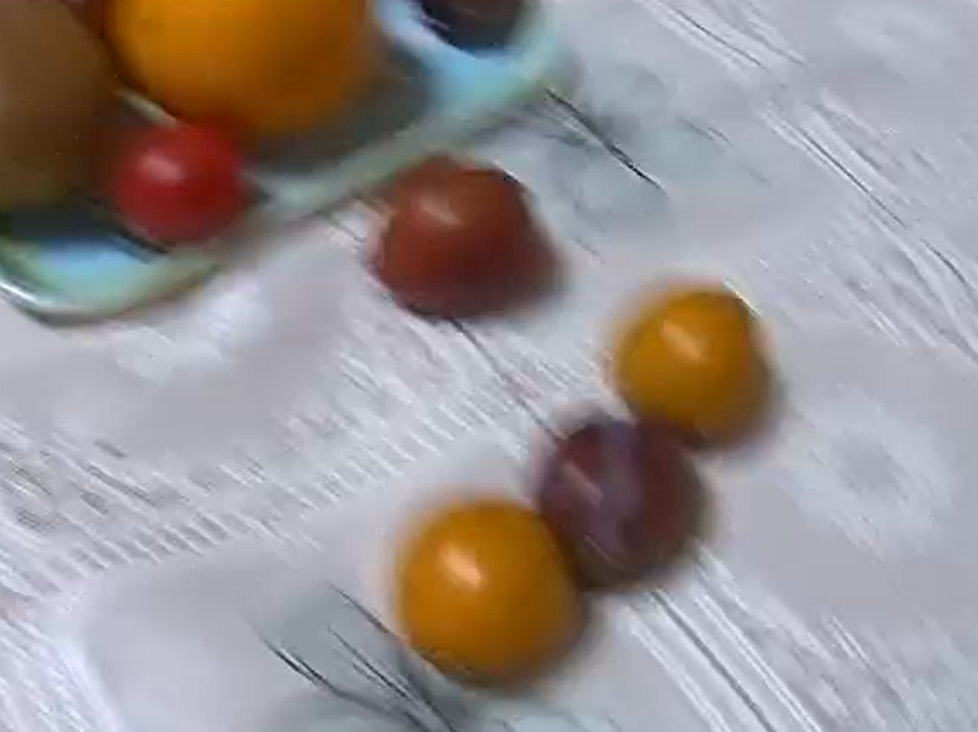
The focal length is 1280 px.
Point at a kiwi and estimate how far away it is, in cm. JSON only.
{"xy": [2, 94], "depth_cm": 28.3}
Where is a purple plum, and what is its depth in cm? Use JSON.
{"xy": [617, 500], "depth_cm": 27.2}
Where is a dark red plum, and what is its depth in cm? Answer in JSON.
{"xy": [454, 239], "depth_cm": 30.2}
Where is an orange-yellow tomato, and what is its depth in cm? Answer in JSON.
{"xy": [690, 364], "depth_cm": 29.0}
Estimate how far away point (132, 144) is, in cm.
31.0
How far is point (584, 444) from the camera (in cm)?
27.8
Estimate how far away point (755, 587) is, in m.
0.289
